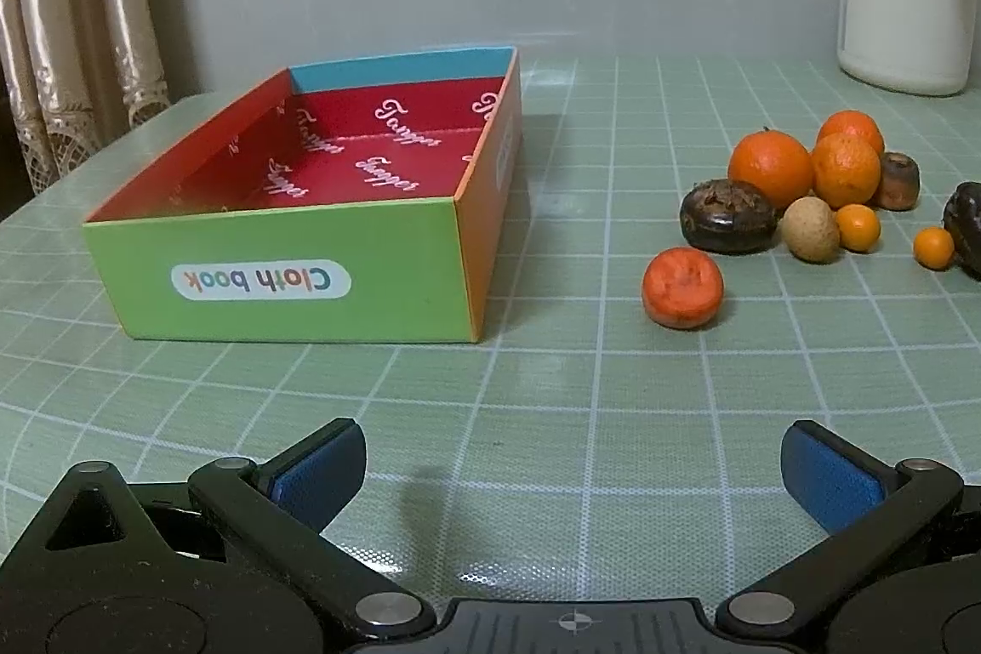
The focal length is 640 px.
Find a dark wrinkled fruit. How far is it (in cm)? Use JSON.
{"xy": [725, 216], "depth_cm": 26.3}
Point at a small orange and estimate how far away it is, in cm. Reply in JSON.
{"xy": [767, 158], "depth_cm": 28.4}
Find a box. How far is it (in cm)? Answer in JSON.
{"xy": [332, 208], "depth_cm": 19.3}
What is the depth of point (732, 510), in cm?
15.6
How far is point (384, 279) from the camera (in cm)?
20.8
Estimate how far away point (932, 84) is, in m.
0.463
